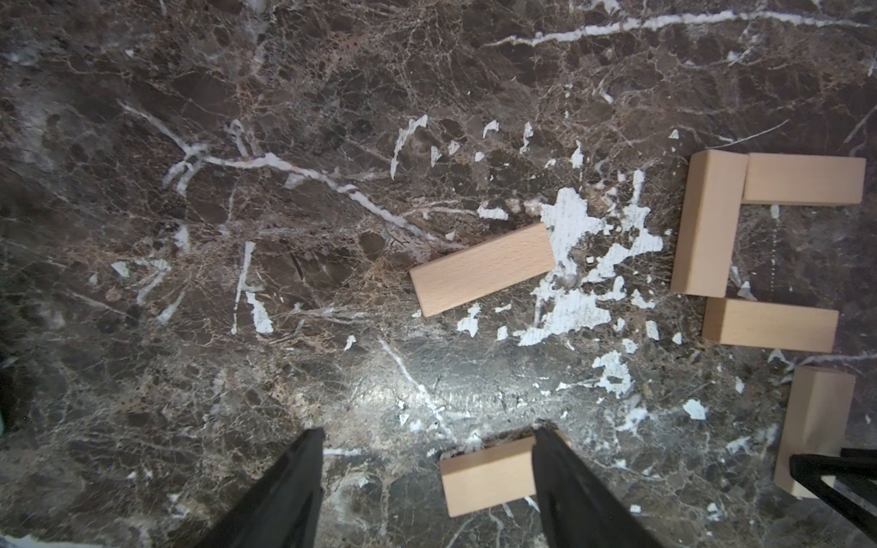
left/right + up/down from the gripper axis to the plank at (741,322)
Right: 215 mm / down: 34 mm.
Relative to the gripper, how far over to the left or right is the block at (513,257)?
Right: 52 mm.
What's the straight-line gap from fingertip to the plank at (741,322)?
About 244 mm.
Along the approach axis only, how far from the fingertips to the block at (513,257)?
About 113 mm.
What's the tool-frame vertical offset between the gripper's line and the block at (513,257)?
Up: 10 mm.
